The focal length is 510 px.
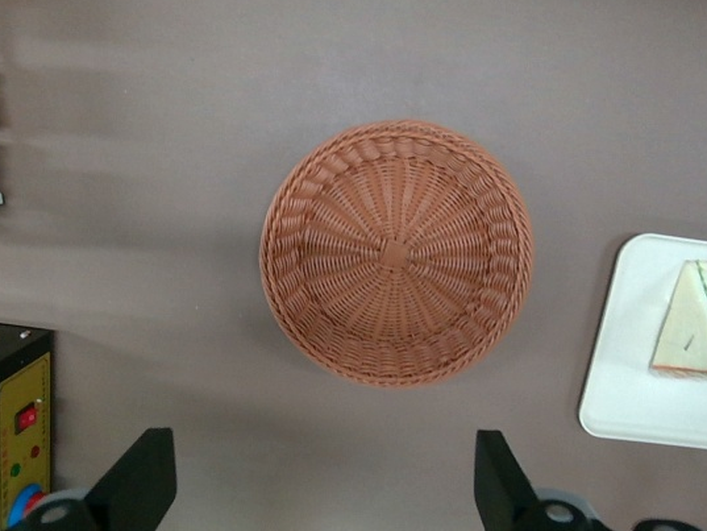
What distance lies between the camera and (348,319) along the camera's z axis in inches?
23.93

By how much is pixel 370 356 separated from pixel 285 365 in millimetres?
111

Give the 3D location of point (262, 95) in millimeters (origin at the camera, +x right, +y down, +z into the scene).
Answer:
(-100, -188, 570)

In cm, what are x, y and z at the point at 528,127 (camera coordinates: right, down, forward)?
(19.8, -15.6, 57.3)

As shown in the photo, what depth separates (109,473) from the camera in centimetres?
12.1

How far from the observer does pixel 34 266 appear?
61.2cm

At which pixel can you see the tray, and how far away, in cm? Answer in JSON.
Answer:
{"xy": [660, 406], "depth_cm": 63.9}

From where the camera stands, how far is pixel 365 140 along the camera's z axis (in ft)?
1.74

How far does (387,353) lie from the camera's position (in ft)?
1.99

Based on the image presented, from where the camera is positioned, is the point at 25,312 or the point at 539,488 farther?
the point at 539,488

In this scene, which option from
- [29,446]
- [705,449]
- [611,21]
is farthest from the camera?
[705,449]

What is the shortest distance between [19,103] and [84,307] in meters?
0.24

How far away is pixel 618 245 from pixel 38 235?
68.5 cm

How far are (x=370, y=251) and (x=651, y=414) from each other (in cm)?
42.2

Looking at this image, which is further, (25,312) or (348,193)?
(25,312)

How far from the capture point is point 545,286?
0.61 meters

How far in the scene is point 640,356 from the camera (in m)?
0.63

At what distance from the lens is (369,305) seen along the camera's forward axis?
23.83 inches
